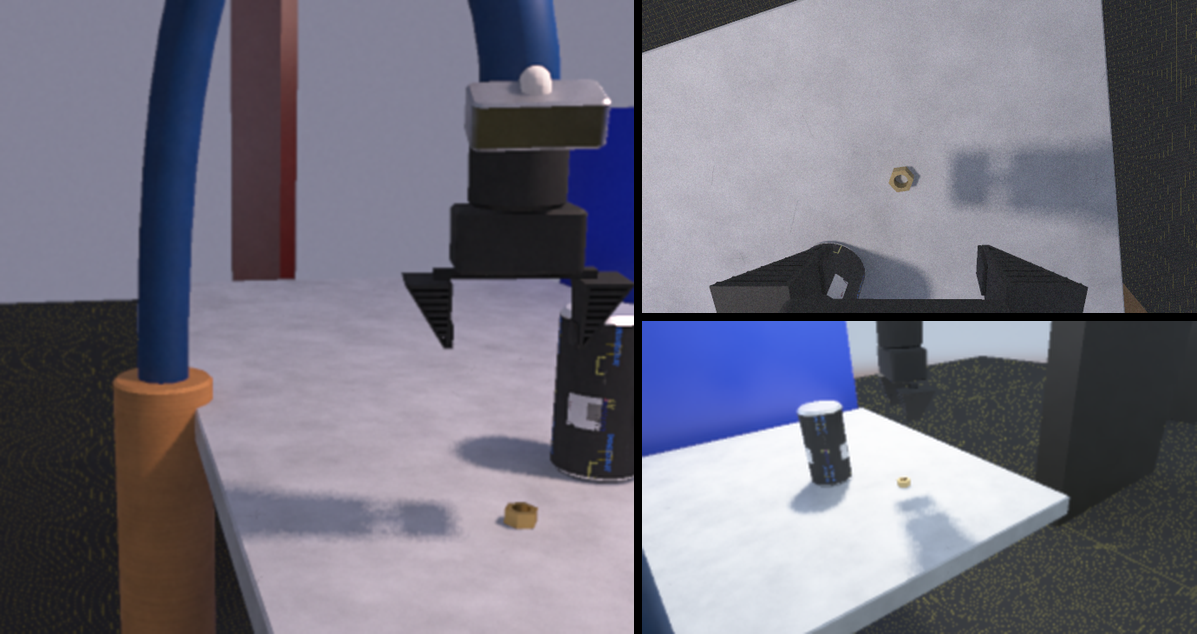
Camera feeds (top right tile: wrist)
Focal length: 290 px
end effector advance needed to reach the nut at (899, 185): 11 centimeters.
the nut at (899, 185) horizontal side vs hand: Left.
